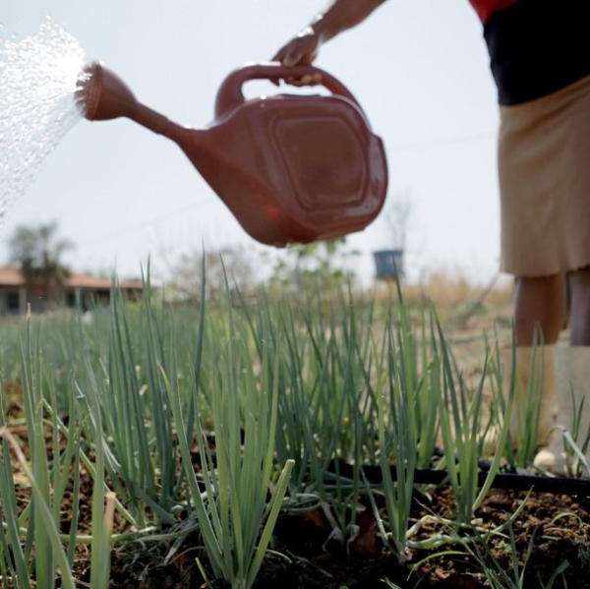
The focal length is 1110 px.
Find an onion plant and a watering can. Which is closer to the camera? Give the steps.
Onion plant: at (466, 433), depth ≈ 169.3 cm
Watering can: at (269, 153), depth ≈ 194.8 cm
Depths: 169.3 < 194.8
Closer to the camera: onion plant
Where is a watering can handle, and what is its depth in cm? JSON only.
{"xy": [270, 72], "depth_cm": 208.5}
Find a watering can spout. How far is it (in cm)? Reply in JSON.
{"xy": [116, 100], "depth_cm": 185.1}
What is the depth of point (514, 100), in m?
2.379
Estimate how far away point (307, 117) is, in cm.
199.9
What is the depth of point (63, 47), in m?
1.846
